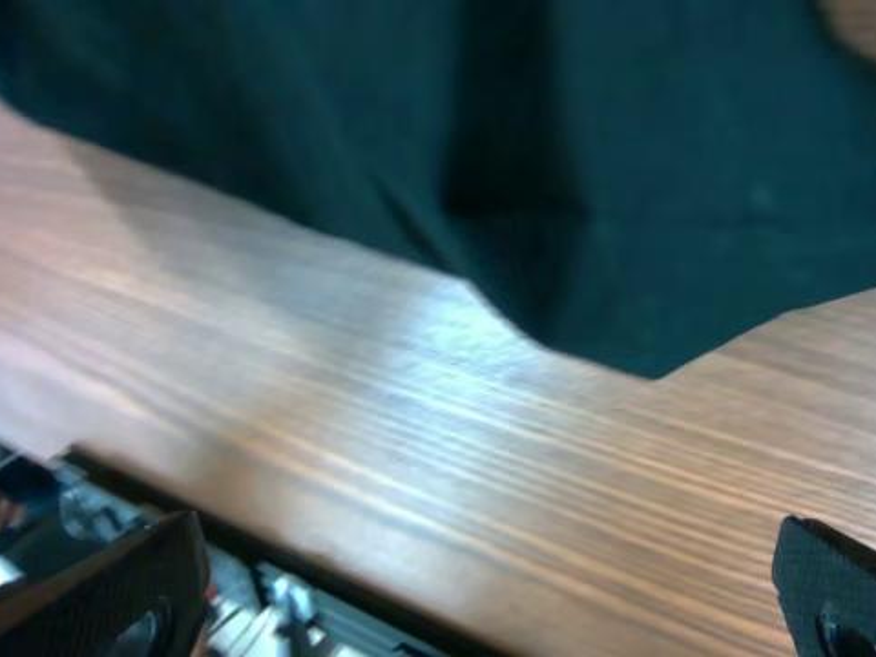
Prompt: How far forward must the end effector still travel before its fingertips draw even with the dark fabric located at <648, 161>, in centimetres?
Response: 12.7 centimetres along the approach axis.

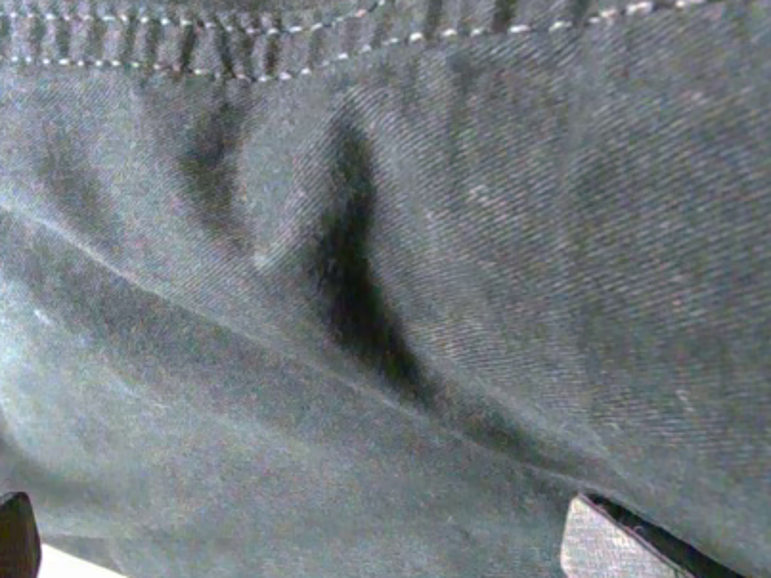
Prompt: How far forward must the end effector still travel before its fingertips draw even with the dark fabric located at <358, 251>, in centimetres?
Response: 1.0 centimetres along the approach axis.

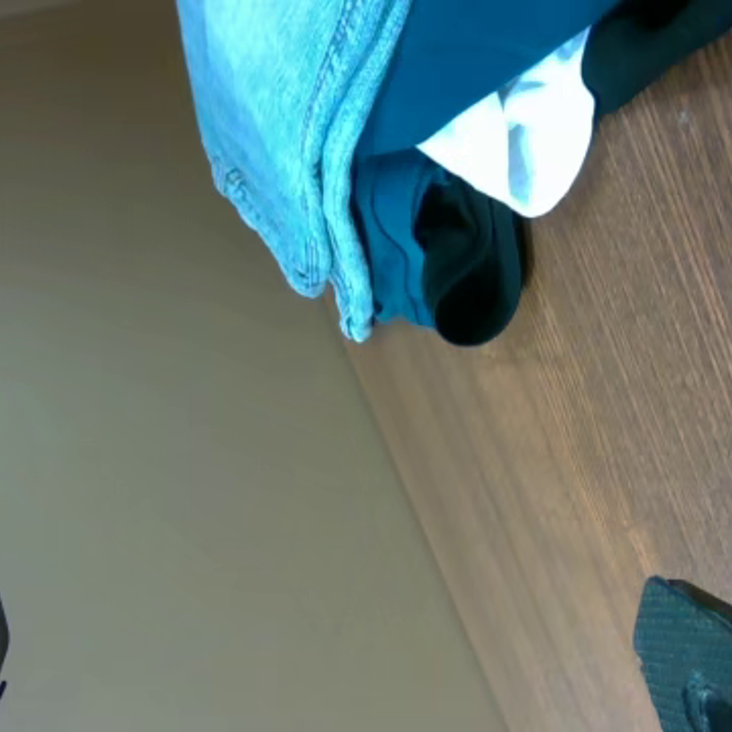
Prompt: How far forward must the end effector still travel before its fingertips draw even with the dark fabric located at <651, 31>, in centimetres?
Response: 8.5 centimetres along the approach axis.

